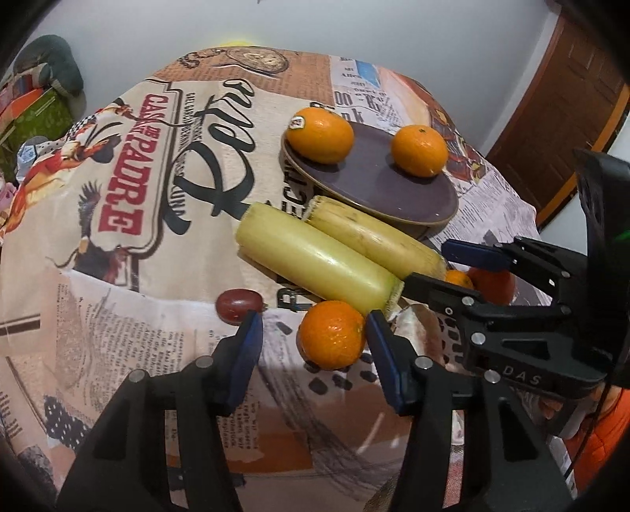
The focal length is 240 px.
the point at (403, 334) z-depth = 14.3 cm
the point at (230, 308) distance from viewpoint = 12.4 cm
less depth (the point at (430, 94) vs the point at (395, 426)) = The point at (395, 426)
